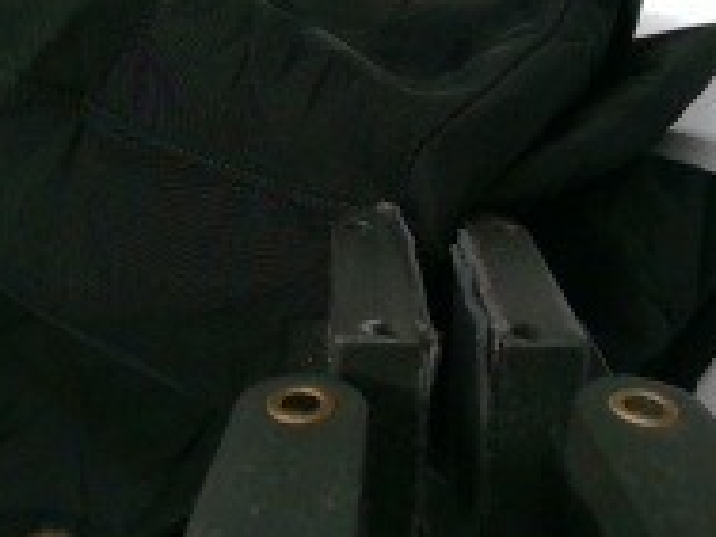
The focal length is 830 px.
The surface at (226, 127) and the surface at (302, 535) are 10.7 centimeters apart.
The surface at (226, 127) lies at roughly 15.1 centimeters from the camera.
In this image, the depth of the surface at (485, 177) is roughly 12.1 centimeters.
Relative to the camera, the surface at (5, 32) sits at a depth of 16.5 centimeters.
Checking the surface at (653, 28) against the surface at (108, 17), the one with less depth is the surface at (108, 17).
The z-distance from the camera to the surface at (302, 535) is 5.6 centimeters.
